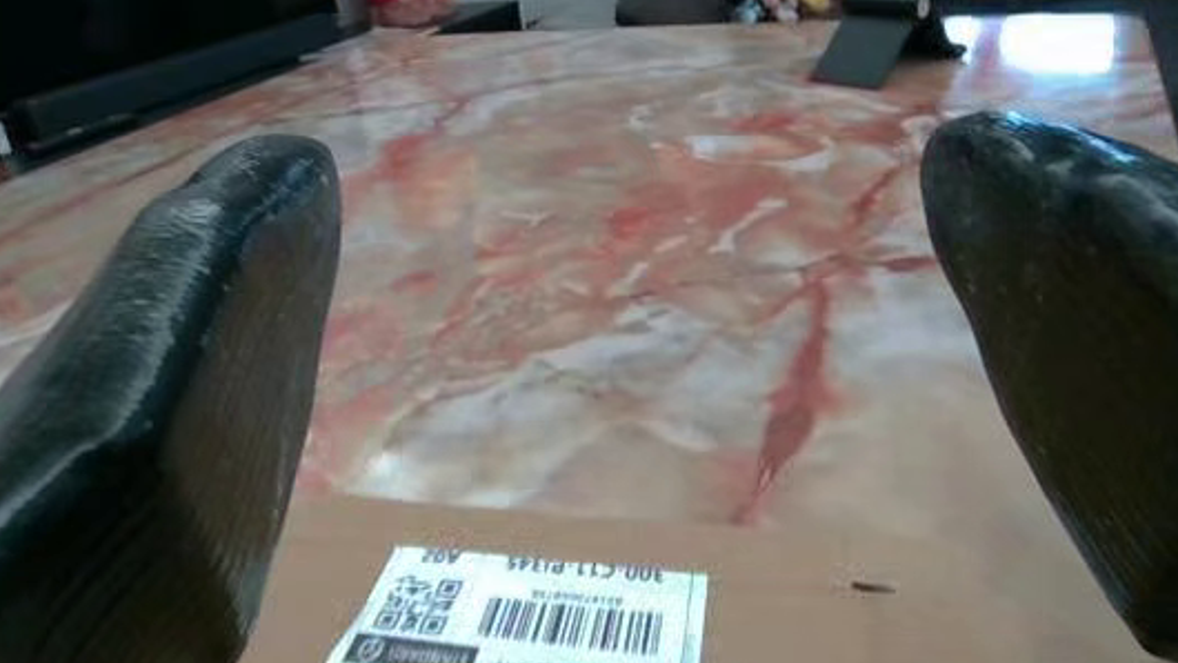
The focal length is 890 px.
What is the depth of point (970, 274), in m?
0.092
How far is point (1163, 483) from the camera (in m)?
0.066
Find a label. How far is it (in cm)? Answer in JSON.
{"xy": [525, 626], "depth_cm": 23.9}
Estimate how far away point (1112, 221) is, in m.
0.069
